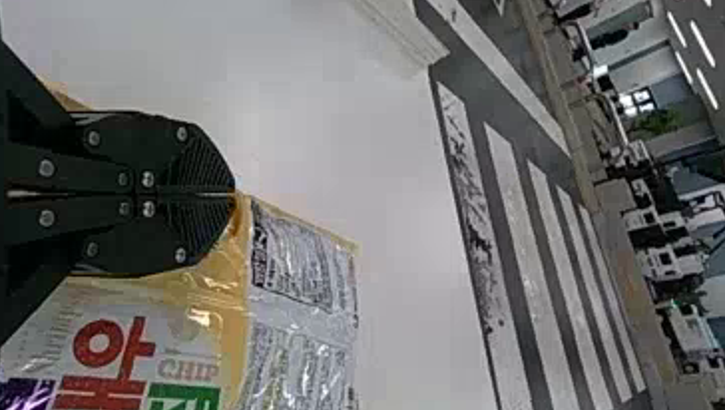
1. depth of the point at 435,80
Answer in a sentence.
From where the picture was taken, the point at 435,80 is about 9.3 ft away.
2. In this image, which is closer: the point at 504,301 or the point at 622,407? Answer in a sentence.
Measured from the camera, the closer of the point at 504,301 and the point at 622,407 is the point at 504,301.
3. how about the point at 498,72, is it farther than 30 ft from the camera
No
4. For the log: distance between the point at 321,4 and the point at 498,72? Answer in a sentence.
The straight-line distance between the point at 321,4 and the point at 498,72 is 14.0 ft.
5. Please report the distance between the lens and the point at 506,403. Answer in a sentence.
The point at 506,403 lies at roughly 7.2 ft from the camera.
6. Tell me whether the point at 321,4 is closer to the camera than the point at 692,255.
Yes
